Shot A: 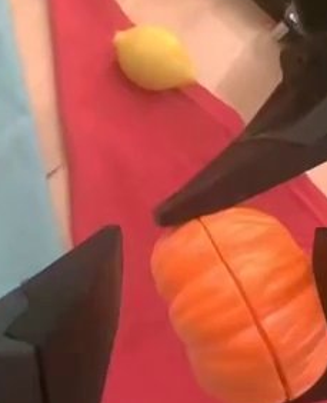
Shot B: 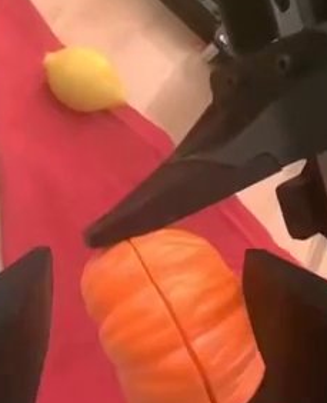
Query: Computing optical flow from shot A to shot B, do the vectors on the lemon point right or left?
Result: Left
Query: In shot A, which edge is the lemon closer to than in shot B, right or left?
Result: Right
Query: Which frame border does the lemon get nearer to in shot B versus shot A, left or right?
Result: Left
